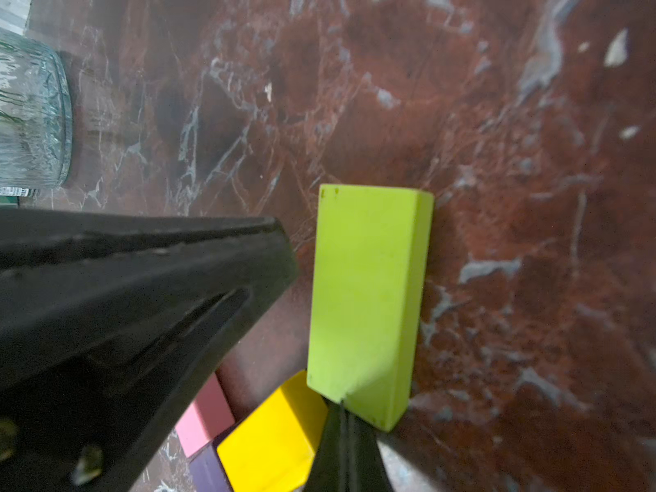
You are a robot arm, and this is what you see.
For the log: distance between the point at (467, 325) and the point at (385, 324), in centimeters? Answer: Close to 2.3 cm.
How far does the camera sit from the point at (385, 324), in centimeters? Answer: Around 7.2 cm.
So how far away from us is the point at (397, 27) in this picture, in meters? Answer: Estimated at 0.079 m.
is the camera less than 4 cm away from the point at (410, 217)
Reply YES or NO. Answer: NO.
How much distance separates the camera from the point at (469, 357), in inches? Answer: Estimated at 2.9 in.
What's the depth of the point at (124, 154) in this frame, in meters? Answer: About 0.198 m from the camera.
